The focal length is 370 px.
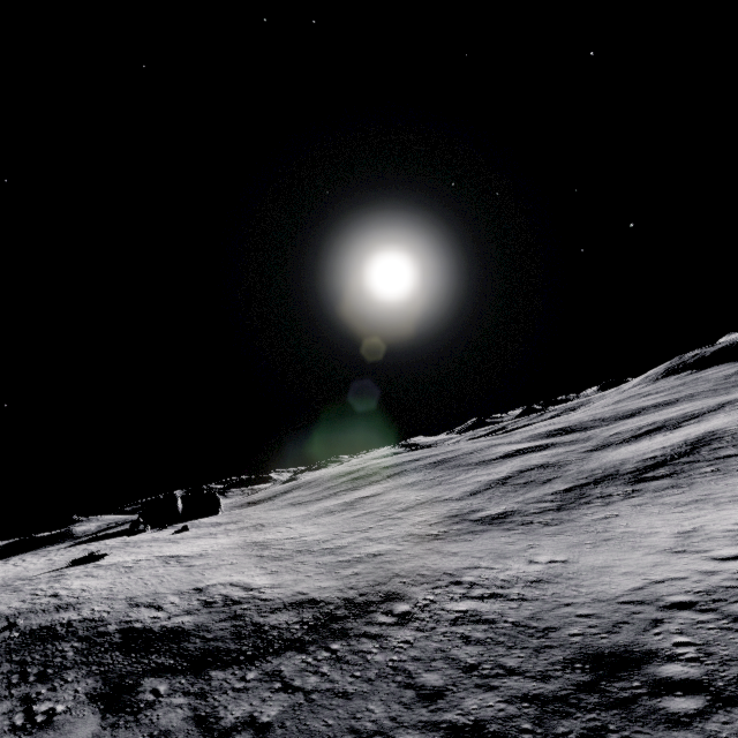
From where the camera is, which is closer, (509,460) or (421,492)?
(421,492)

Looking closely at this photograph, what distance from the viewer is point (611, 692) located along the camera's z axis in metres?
11.6

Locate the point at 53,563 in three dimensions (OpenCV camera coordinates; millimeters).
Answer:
(-39209, 24156, 45875)

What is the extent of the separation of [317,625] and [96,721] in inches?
408

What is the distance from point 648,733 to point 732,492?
71.1 feet

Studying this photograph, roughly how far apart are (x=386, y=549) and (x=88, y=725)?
20764mm

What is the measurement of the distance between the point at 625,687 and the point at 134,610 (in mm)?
29869

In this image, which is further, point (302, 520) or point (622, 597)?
point (302, 520)

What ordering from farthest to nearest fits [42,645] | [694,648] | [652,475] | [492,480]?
1. [492,480]
2. [652,475]
3. [42,645]
4. [694,648]

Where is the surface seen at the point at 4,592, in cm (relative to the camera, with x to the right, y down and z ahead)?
(-3214, 1965, 3250)

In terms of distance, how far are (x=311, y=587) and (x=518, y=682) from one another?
675 inches

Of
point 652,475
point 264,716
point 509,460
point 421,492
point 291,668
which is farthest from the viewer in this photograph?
point 509,460

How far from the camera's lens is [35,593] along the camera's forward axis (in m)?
30.5

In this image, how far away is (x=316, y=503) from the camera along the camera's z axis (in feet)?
260

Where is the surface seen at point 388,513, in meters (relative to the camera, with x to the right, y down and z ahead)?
(2.43, 18.52, 47.22)

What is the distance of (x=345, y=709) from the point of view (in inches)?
556

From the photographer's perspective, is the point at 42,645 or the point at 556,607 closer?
the point at 556,607

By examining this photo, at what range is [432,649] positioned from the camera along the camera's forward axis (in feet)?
53.6

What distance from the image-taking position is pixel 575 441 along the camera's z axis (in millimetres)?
65062

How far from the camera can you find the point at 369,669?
53.0 feet

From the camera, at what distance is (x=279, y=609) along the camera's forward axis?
24.1 m

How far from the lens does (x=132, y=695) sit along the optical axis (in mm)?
17750

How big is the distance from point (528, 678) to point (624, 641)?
3.83 metres
